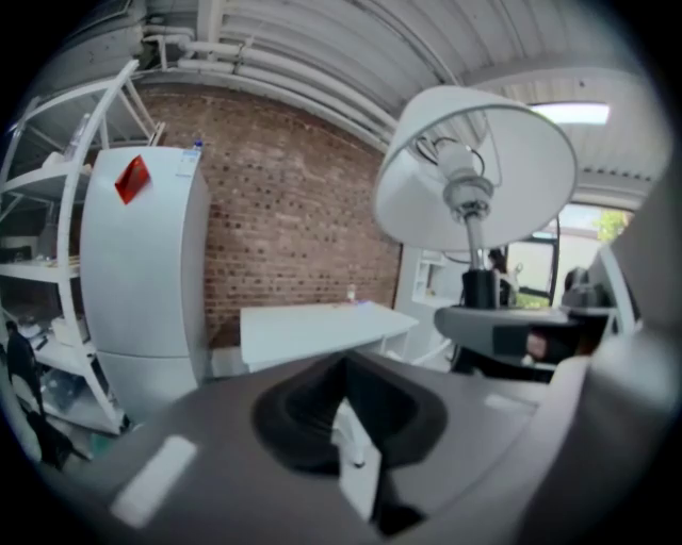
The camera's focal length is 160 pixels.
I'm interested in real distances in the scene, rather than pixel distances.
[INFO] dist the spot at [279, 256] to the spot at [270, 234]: 0.18 metres
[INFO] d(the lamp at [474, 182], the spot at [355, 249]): 1.55 metres
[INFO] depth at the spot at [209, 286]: 0.94 metres
